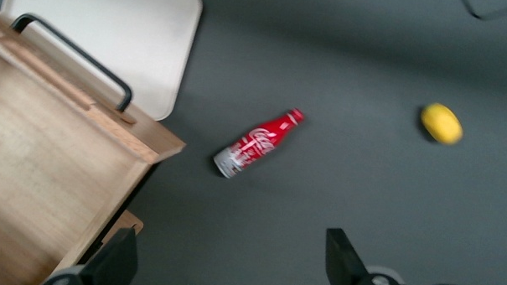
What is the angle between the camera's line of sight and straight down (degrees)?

7

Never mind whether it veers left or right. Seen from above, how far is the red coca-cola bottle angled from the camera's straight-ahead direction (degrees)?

61

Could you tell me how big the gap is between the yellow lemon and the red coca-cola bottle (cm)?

23.1

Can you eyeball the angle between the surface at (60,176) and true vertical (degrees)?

85

